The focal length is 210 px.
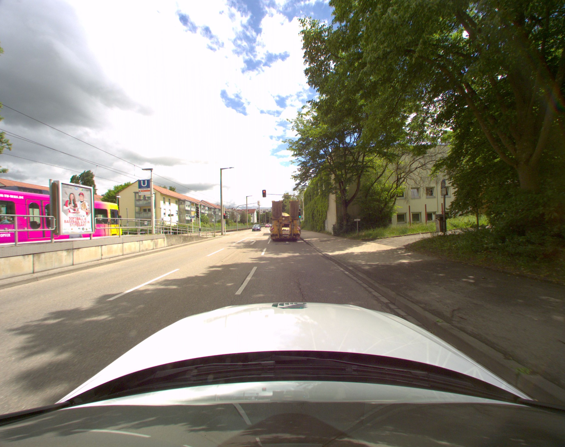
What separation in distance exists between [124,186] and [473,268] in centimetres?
6923

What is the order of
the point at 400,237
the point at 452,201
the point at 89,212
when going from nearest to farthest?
the point at 89,212, the point at 452,201, the point at 400,237

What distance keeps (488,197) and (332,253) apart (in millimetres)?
5968

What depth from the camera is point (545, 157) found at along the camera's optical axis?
22.0 feet

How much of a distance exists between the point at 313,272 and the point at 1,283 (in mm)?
8236

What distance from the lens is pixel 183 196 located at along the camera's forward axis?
67.0 m

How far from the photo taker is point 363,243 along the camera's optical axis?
41.4ft

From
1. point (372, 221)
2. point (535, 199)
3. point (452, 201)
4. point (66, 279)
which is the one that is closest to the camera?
point (535, 199)

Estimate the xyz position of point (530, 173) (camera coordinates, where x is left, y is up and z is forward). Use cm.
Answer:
(-694, 136, 601)

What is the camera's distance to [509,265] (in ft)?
17.7

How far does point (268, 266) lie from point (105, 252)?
722 centimetres

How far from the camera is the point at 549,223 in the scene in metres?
5.48

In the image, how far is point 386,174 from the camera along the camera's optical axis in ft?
68.2

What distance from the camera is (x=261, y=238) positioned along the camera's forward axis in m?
22.8

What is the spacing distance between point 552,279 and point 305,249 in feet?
30.6

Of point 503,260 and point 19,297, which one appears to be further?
point 503,260

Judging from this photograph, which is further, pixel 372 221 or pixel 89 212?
pixel 372 221

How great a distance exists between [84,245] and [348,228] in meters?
17.0

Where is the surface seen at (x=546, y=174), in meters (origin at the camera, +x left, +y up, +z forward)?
(-7.66, 1.38, 6.22)

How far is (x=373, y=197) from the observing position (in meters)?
17.9

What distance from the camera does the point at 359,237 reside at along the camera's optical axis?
50.7 ft

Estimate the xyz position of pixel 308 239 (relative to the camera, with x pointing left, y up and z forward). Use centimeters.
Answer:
(-192, -147, 1803)
